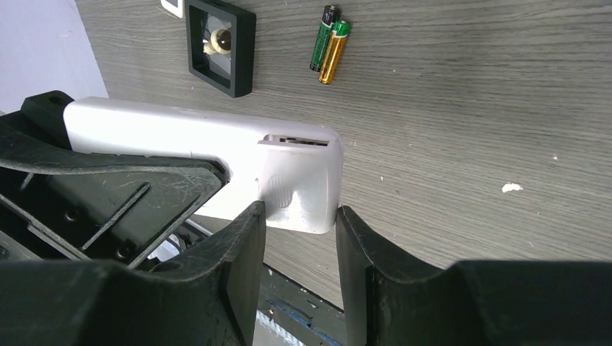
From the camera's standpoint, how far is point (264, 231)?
13.4cm

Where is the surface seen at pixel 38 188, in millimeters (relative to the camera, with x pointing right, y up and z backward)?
(-129, -7, -148)

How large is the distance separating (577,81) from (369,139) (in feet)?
0.386

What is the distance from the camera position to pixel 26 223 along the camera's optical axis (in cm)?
15.3

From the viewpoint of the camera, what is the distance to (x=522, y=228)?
18.3 centimetres

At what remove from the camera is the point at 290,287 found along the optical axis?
0.385 meters

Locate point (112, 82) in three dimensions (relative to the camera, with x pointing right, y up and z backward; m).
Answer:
(-0.309, 0.145, -0.488)

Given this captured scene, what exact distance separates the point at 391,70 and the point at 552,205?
11.9 cm

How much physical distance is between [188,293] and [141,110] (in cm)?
11.7

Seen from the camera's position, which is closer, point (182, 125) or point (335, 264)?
point (182, 125)

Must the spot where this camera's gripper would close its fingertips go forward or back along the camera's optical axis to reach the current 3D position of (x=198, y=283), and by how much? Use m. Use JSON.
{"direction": "back", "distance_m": 0.095}

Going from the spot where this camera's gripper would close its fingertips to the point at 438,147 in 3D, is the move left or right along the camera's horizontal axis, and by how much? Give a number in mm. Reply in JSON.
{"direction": "right", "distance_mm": 86}

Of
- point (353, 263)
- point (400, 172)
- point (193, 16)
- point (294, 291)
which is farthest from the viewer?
point (294, 291)

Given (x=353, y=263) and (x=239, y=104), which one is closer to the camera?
(x=353, y=263)

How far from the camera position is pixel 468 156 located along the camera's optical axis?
0.187 metres

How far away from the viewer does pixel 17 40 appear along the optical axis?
47.9 centimetres

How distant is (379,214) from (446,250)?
0.054 metres

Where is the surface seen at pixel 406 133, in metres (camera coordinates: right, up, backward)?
(0.065, 0.027, -0.207)

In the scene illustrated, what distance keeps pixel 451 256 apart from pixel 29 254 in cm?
25.0

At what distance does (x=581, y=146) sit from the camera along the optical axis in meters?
0.151

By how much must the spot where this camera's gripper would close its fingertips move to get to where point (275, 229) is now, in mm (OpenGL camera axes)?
(-34, -47, -207)

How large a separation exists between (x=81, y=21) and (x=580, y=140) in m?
0.615

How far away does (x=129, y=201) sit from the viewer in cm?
14.7

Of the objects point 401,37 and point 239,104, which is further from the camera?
point 239,104

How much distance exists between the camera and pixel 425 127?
0.197 meters

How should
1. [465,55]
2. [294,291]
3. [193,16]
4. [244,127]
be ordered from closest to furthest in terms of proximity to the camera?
[244,127] → [465,55] → [193,16] → [294,291]

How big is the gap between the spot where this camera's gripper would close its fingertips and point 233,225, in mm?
45
